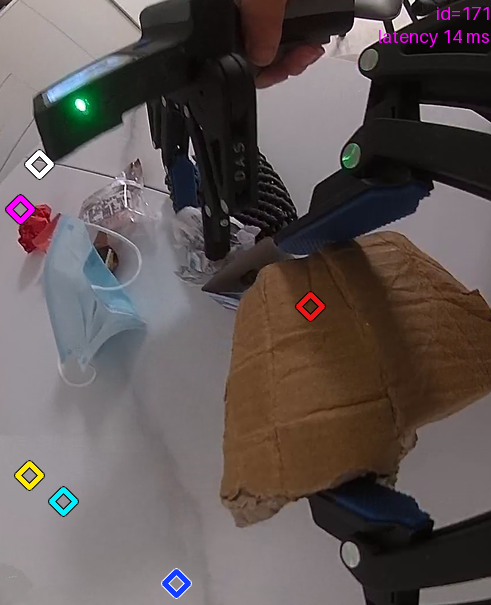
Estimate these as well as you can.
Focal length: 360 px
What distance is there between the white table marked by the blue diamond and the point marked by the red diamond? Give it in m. 0.28 meters
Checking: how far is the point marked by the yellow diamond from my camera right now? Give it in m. 0.33 meters
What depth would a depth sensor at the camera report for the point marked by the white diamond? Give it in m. 0.52 meters
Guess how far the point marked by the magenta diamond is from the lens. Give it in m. 0.50 meters
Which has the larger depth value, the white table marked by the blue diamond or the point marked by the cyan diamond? The point marked by the cyan diamond
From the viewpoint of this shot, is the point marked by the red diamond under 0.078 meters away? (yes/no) No
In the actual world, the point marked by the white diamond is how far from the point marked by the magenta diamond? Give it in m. 0.09 meters
